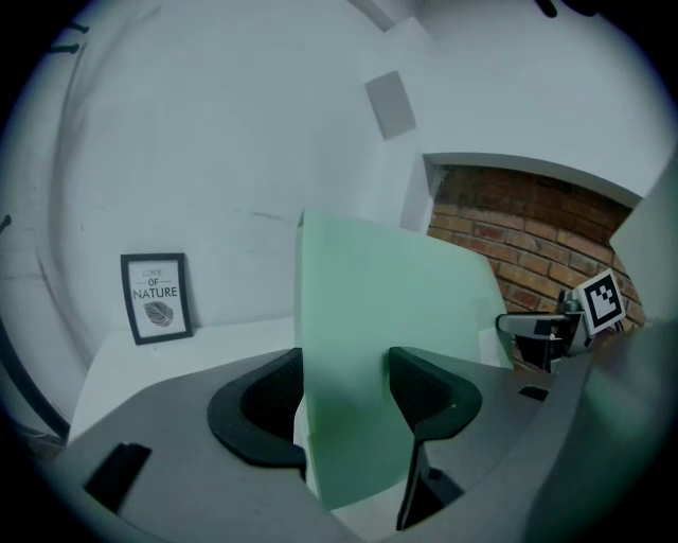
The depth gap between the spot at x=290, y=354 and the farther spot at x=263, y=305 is 373 millimeters.
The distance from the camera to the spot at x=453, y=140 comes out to 383 millimeters.
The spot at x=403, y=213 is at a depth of 510 millimeters.
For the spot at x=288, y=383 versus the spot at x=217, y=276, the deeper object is the spot at x=217, y=276.
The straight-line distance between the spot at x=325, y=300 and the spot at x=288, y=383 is 49 millimeters.
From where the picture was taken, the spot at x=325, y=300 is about 96 millimeters away.
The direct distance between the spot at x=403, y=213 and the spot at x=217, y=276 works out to 584 millimeters.
